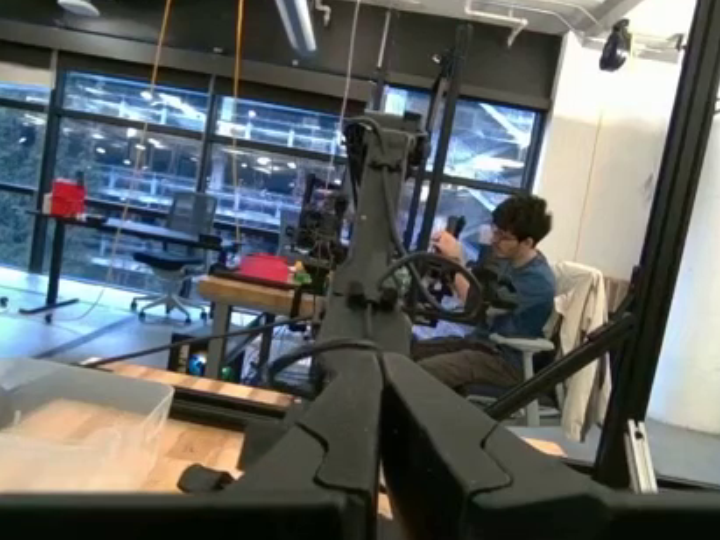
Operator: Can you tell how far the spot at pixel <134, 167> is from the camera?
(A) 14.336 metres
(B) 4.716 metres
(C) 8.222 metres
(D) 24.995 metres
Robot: B
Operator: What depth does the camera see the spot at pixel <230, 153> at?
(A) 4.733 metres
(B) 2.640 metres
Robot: A
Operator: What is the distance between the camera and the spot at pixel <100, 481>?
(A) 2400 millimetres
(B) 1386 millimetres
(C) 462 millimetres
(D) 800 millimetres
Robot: C
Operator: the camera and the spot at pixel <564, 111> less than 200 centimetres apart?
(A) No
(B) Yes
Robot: A
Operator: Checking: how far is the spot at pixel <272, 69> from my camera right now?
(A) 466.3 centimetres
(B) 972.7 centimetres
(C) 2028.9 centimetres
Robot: A
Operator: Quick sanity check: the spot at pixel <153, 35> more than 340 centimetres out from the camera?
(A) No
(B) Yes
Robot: B
